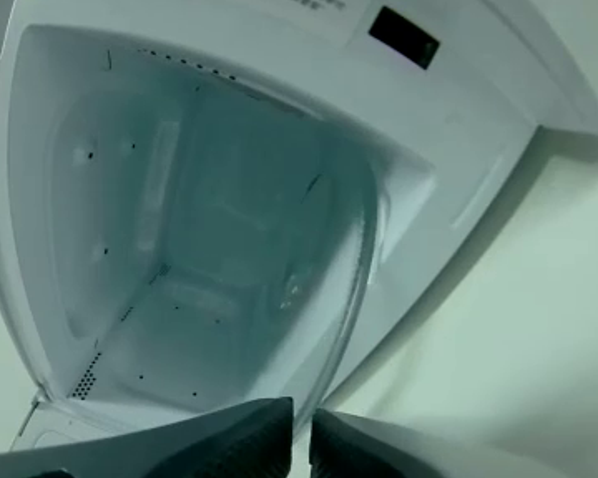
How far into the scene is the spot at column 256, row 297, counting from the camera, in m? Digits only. 0.396
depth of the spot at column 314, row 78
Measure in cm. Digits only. 7.5
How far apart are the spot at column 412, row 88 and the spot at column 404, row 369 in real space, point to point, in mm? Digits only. 137
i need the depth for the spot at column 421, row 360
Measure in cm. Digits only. 11.7
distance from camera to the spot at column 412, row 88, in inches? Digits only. 3.0
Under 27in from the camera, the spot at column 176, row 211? yes
